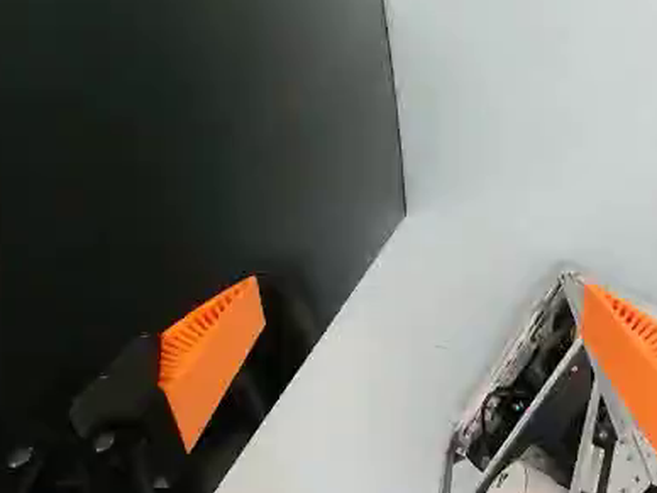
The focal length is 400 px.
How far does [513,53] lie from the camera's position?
0.699m

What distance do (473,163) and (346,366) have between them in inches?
23.29

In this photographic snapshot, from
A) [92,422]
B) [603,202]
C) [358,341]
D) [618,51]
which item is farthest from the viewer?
[358,341]

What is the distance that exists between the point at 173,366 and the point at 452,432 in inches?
39.95

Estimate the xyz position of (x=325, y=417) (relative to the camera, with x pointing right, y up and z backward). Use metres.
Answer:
(0.003, -0.429, -1.097)

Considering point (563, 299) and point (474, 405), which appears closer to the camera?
point (563, 299)

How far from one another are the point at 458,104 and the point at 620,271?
1.606ft

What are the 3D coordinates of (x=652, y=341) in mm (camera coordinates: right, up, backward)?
(111, -34, -122)

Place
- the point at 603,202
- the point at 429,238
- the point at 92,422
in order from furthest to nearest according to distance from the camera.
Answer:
the point at 429,238 > the point at 603,202 > the point at 92,422

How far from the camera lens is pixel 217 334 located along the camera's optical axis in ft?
0.530

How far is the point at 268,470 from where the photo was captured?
1.196 metres

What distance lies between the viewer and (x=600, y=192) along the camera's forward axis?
713 millimetres

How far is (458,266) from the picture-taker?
89.0 centimetres

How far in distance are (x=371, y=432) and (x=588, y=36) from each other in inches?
40.87

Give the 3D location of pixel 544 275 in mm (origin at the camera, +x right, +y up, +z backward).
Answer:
(464, -68, -813)

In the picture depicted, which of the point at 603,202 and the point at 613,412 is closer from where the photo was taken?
the point at 613,412

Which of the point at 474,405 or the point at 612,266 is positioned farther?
the point at 474,405

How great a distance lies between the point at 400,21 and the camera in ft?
2.524

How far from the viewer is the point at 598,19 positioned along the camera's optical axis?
0.620 meters

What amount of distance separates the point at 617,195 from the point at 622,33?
0.309 meters

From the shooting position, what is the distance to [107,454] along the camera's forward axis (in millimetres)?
121

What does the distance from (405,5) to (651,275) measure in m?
0.746

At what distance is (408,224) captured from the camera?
0.896 meters
